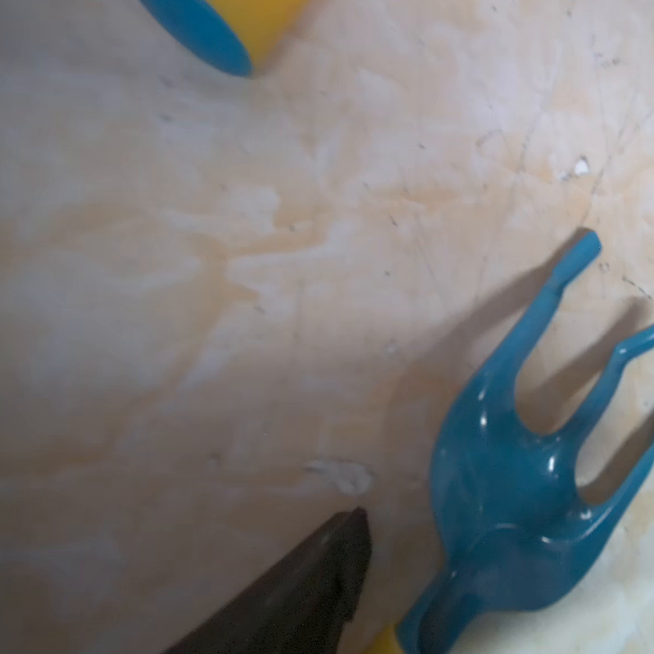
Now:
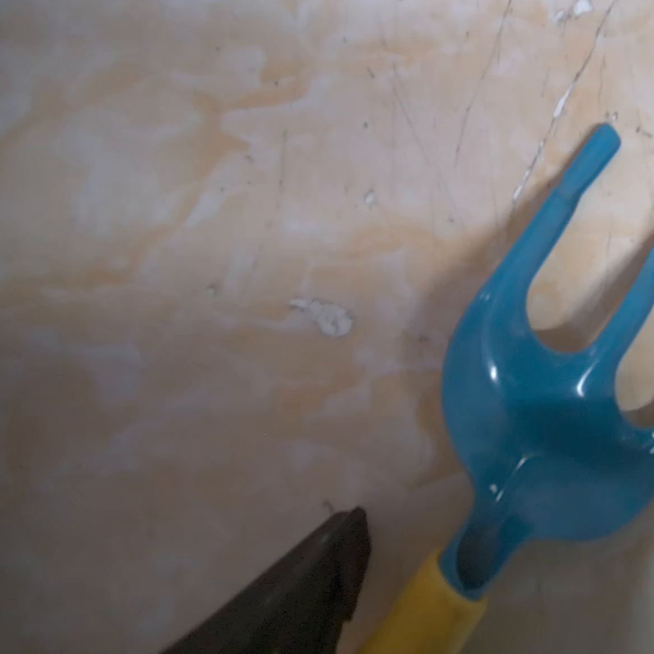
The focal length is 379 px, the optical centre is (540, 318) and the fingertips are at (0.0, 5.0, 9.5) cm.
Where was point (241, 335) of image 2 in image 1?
[247, 507]
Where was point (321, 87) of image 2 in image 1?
[341, 233]
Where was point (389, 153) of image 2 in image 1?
[411, 302]
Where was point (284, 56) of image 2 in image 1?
[300, 199]
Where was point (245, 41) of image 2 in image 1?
[256, 181]
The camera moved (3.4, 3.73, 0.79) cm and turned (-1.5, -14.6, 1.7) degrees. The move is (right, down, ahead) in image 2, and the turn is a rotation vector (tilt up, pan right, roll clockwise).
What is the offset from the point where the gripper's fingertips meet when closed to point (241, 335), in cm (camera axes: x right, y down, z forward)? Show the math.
Match in image 1: (247, 507)
Lens distortion: small
Corrected for the turn = (247, 507) rotated by (1.5, 14.6, -1.7) degrees = (385, 476)
Shift in x = 385 - 241 = 144 px
Pixels from centre = 385 - 540 = -155 px
Depth = (focal length × move right - pixels from centre × move ahead) / shift = (379 × 3.4 - (-155) × 0.79) / 144 = (1288.6 - (-122.45)) / 144 = 1411.05 / 144 = 9.8 cm
Right of the camera = (x - centre x) × depth / focal length = (241 - 540) × 9.8 / 379 = -7.7 cm
Down from the camera = (y - centre y) × depth / focal length = (335 - 318) × 9.8 / 379 = 0.4 cm
From the fingertips = (right, down, depth) - fingertips = (-7.7, 0.4, 9.8) - (0.0, 5.0, 9.5) = (-7.7, -4.6, 0.3) cm
Is that point where the fingertips would close? no
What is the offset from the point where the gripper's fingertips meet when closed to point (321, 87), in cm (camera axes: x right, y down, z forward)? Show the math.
Match in image 1: (341, 233)
Lens distortion: small
Corrected for the turn = (341, 233) rotated by (1.5, 14.6, -1.7) degrees = (449, 235)
Shift in y = 235 - 87 = 148 px
Pixels from centre = 235 - 318 = -83 px
Depth = (focal length × move down - pixels from centre × move ahead) / shift = (379 × 3.73 - (-83) × 0.79) / 148 = (1413.67 - (-65.57)) / 148 = 1479.24 / 148 = 10.0 cm
Right of the camera ≈ -5.8 cm
Down from the camera ≈ -5.7 cm
From the fingertips = (right, down, depth) - fingertips = (-5.8, -5.7, 10.0) - (0.0, 5.0, 9.5) = (-5.8, -10.7, 0.5) cm
Is that point where the fingertips would close? no
